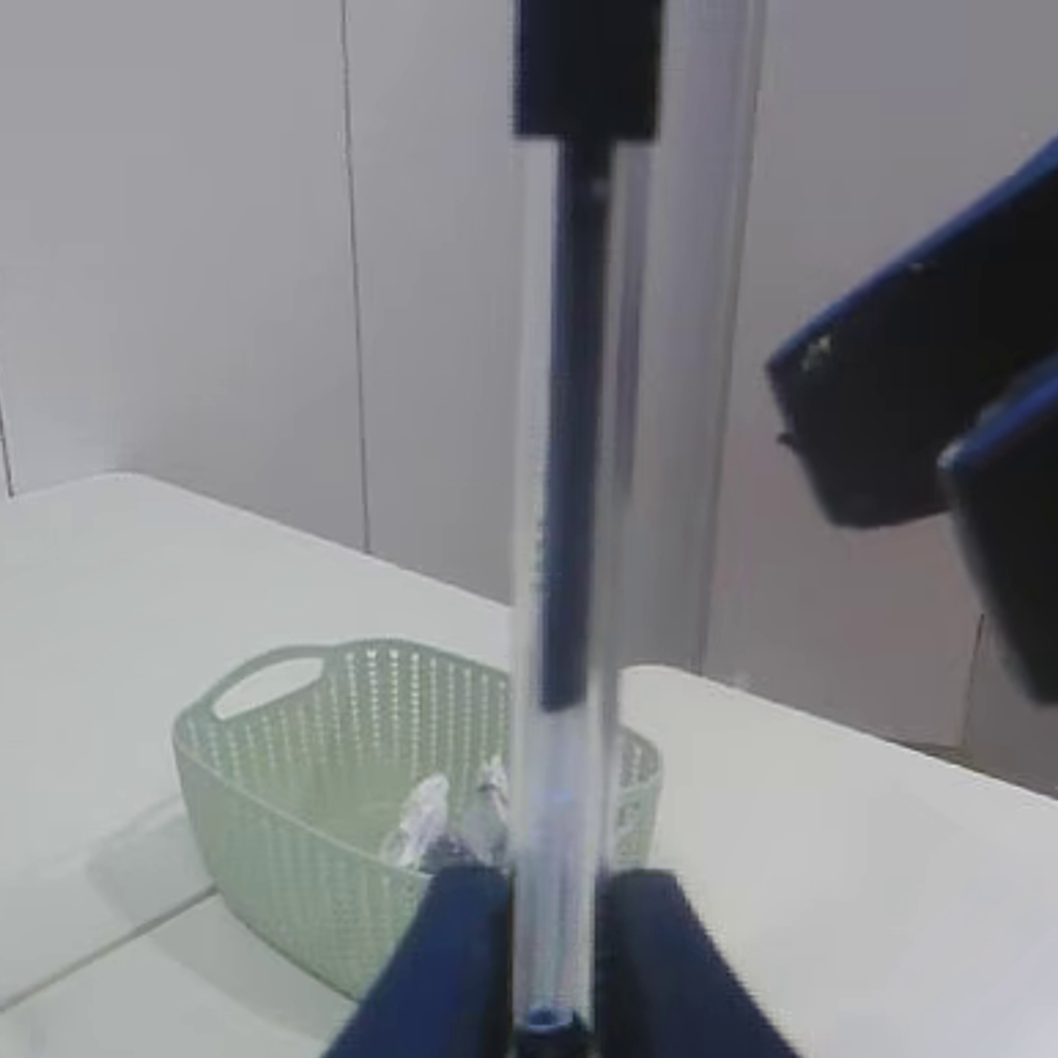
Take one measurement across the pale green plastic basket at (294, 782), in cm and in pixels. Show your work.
Real size ≈ 16.4 cm
Edge pixels: (238, 917), (396, 641)
Size in the image = √((396 − 238)² + (917 − 641)²) = 318 px
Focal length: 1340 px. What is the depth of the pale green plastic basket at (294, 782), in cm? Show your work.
Depth = focal length × real size ÷ size in the image = 1340 × 16.4 ÷ 318 = 69.1 cm
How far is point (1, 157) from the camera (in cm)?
111.4
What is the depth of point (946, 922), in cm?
64.2
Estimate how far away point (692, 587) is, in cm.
218.0
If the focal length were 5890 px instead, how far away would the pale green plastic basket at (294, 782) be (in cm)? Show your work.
Depth = focal length × real size ÷ size in the image = 5890 × 16.4 ÷ 318 = 303.8 cm
